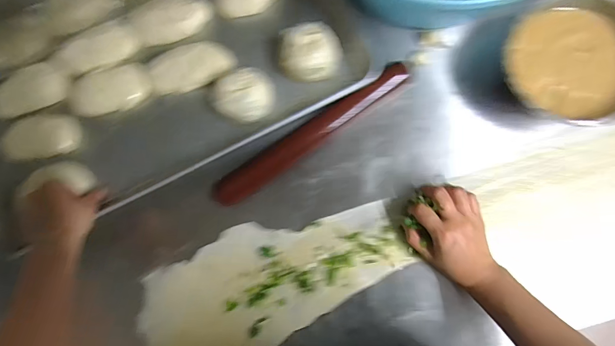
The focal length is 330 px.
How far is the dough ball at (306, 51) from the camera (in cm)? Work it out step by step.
Opposite edges: (277, 51), (343, 51)
Actual size ~ 9.4 cm
Size in the image = 343 - 277 = 66 px
Distance = focal length * actual size / size in the image = 330 * 9.4 / 66 = 47.0 cm
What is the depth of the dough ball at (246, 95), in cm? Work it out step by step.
Opposite edges: (209, 95), (276, 95)
Actual size ~ 9.4 cm
Size in the image = 276 - 209 = 67 px
Distance = focal length * actual size / size in the image = 330 * 9.4 / 67 = 46.3 cm
